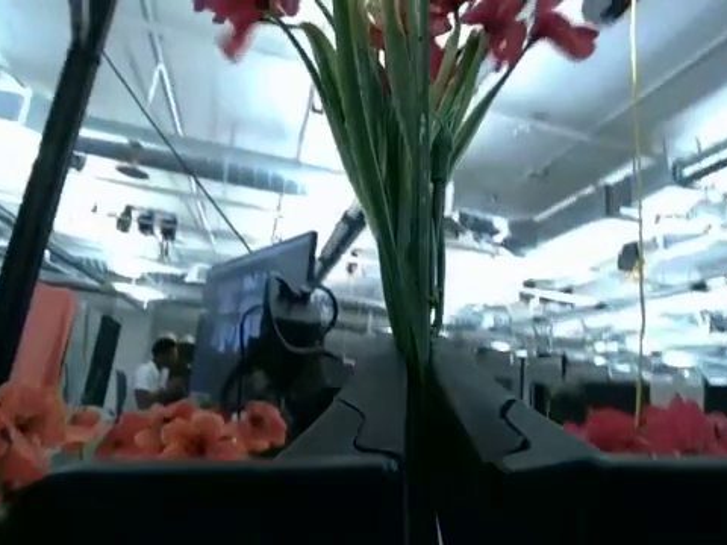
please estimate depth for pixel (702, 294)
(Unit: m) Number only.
4.25
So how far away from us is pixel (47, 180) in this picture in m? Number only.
0.69
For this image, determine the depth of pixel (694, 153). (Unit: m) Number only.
3.30
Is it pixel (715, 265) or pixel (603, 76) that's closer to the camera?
pixel (603, 76)
